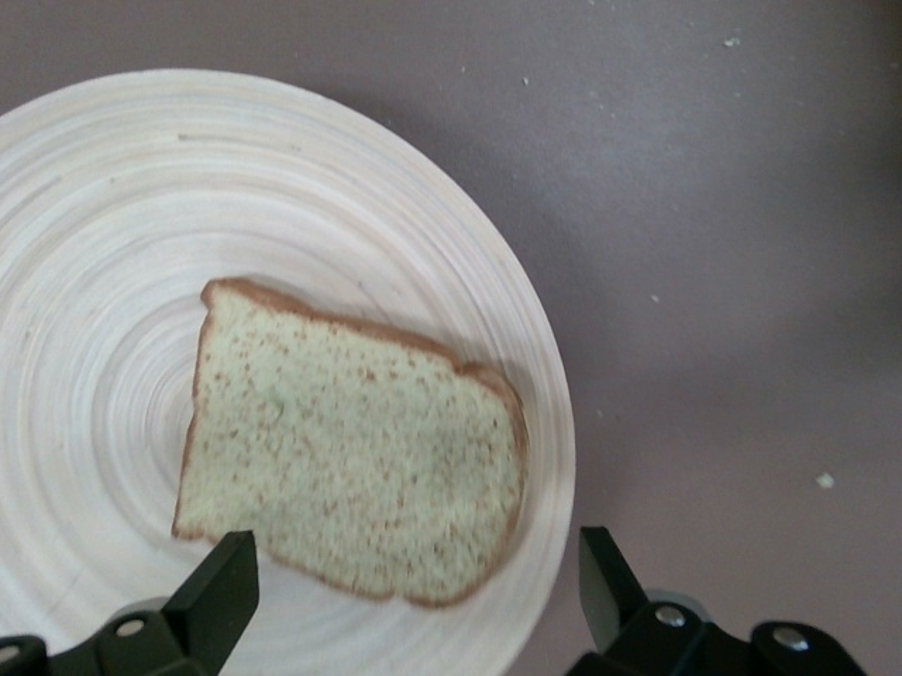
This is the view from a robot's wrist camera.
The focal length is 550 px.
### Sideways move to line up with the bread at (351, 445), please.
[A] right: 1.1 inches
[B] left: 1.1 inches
B

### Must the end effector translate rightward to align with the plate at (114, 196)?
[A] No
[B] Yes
A

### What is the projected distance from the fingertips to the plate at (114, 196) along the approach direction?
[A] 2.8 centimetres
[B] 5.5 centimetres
B

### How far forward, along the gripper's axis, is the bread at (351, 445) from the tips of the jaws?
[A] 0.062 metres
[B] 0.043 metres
B

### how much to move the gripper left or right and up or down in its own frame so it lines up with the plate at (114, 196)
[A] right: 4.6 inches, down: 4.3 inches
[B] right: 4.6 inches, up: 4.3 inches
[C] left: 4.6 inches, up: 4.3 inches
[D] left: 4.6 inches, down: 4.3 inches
C

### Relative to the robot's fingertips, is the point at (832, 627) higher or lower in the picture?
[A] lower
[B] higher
A

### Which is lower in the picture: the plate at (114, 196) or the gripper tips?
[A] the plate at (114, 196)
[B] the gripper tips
B

